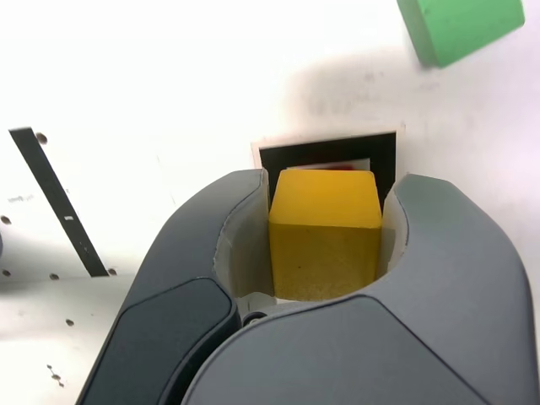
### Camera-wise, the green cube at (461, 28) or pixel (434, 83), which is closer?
The green cube at (461, 28), by the look of it.

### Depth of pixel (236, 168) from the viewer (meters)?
The depth is 0.252 meters.

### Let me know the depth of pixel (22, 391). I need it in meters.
That's 0.441 meters.

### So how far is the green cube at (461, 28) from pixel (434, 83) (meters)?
Close to 0.052 meters.

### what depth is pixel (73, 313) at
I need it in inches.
It's about 13.9 inches away.

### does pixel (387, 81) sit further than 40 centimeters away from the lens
Nope

